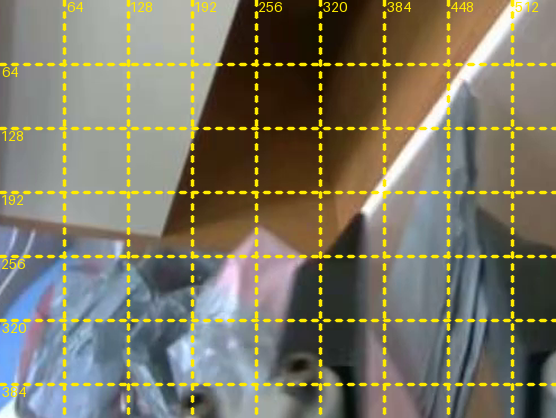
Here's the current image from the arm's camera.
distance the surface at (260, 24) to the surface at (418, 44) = 279 millimetres.
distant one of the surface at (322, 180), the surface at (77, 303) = The surface at (77, 303).
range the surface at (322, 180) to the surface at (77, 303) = 585 millimetres.
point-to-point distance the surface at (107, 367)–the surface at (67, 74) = 665 millimetres.
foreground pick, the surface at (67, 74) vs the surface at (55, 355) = The surface at (67, 74).
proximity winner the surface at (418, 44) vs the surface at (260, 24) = The surface at (418, 44).
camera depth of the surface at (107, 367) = 1019 millimetres.
